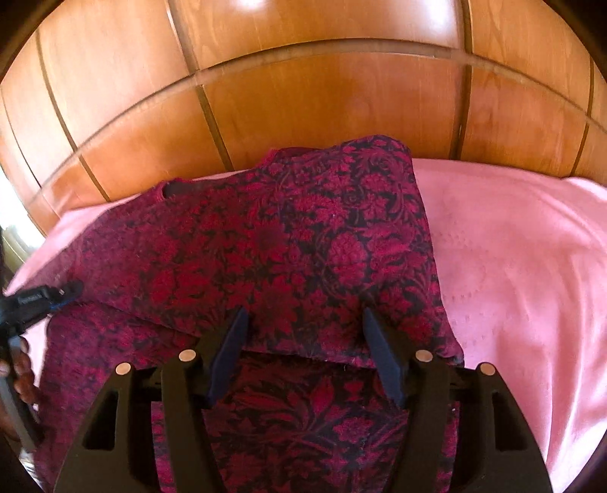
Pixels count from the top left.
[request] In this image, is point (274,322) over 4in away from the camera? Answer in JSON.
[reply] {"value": true}
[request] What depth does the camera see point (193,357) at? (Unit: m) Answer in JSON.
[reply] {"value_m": 0.07}
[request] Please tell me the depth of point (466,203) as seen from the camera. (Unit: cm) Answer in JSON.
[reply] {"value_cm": 20}
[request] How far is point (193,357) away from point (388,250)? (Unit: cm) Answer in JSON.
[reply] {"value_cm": 12}
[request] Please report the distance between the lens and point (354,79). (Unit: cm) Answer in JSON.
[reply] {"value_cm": 25}
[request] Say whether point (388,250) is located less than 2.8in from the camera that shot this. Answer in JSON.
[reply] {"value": false}
